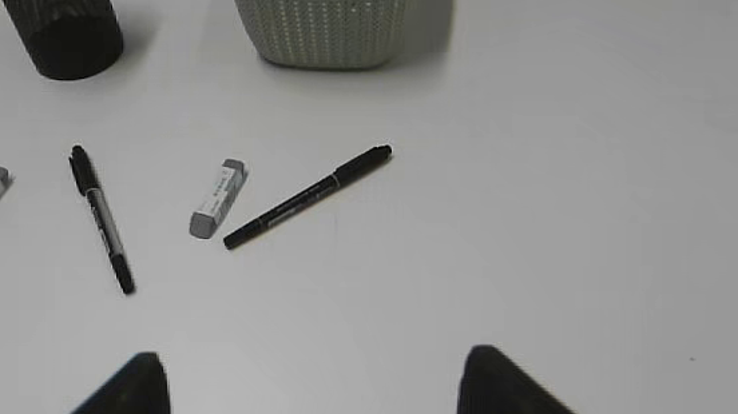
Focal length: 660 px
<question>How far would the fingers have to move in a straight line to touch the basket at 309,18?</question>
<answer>Roughly 40.9 centimeters</answer>
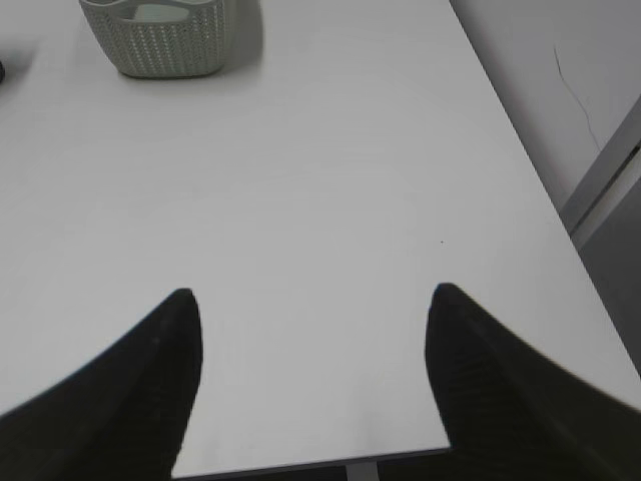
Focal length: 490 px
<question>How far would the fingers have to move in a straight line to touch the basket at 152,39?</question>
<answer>Roughly 44.3 centimeters</answer>
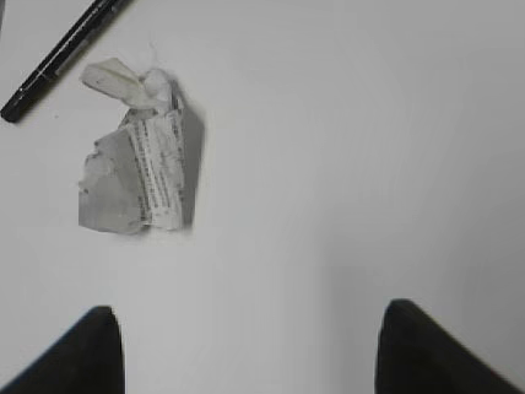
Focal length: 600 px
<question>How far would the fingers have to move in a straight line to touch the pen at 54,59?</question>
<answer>Roughly 20.5 centimeters</answer>
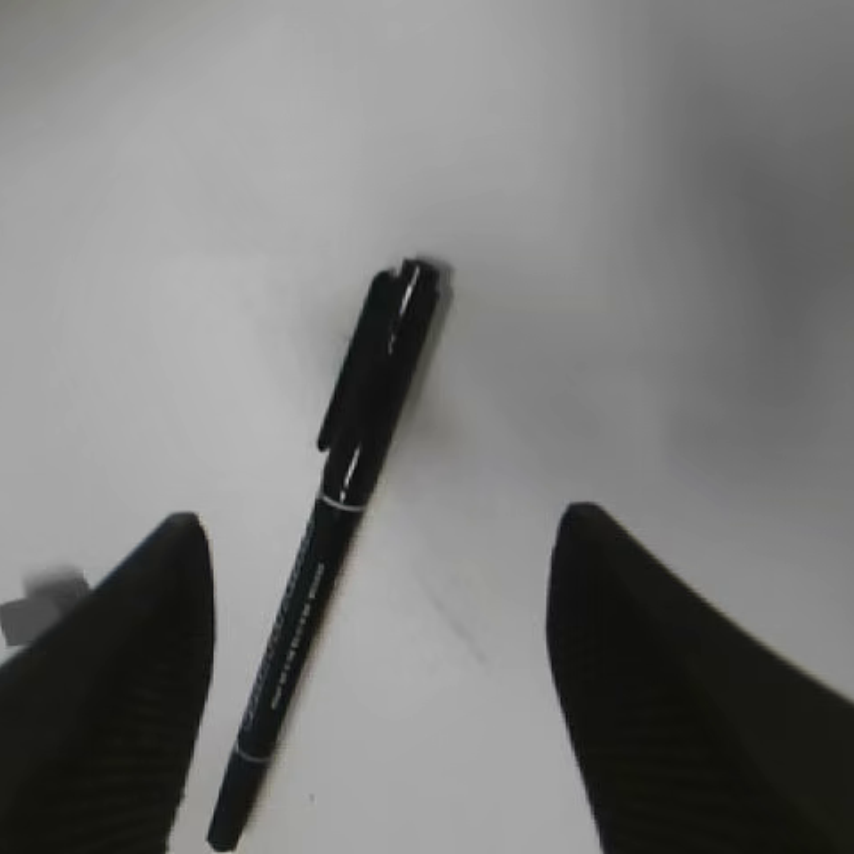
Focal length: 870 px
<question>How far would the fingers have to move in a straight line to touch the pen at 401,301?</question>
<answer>Roughly 6.0 centimeters</answer>
